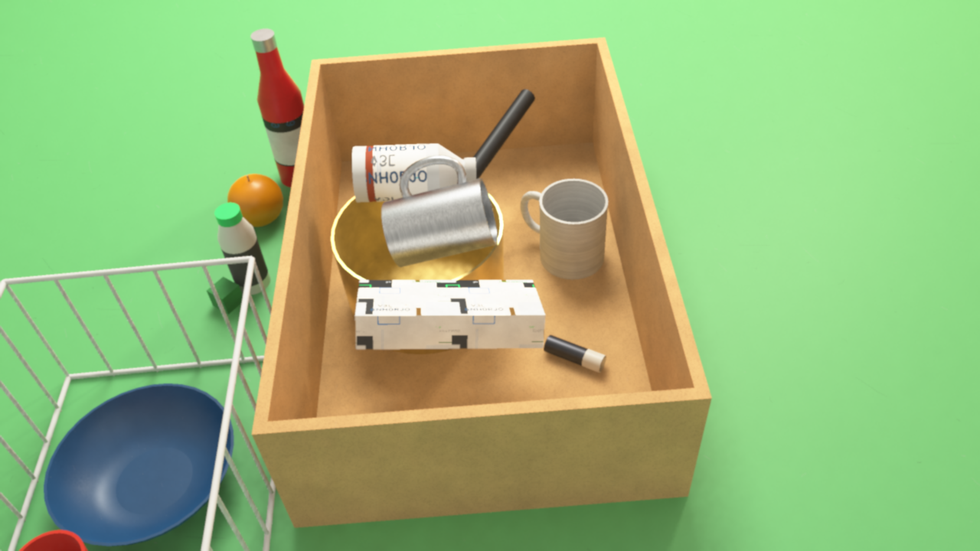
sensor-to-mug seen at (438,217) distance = 35.7 inches.
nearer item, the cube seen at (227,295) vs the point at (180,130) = The cube seen at (227,295).
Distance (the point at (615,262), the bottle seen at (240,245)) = 18.5 inches.
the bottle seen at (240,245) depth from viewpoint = 40.1 inches.
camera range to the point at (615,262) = 42.6 inches.
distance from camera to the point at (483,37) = 58.5 inches.
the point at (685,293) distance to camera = 41.1 inches.
